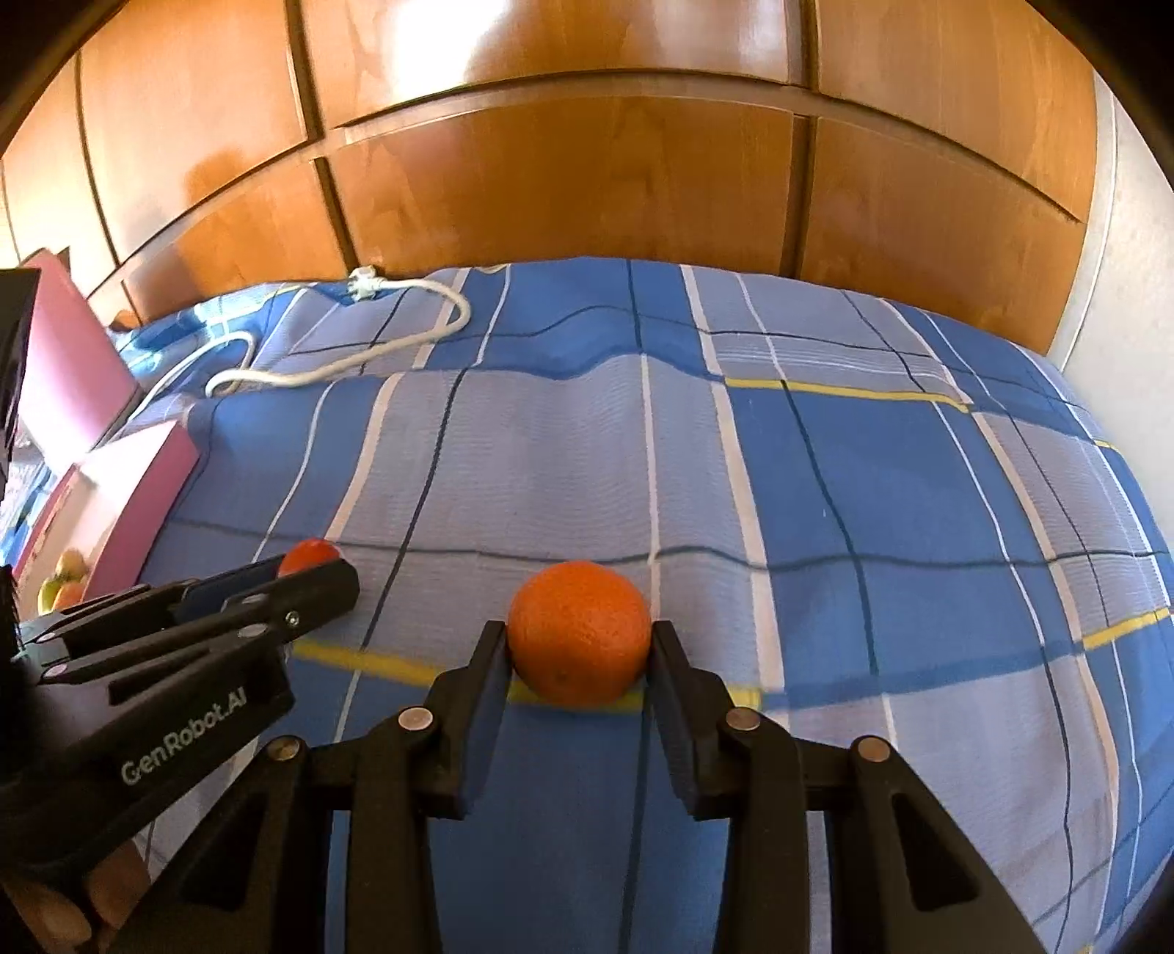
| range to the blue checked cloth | 15.2 centimetres |
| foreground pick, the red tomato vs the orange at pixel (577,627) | the orange |
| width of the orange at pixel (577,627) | 3.6 centimetres |
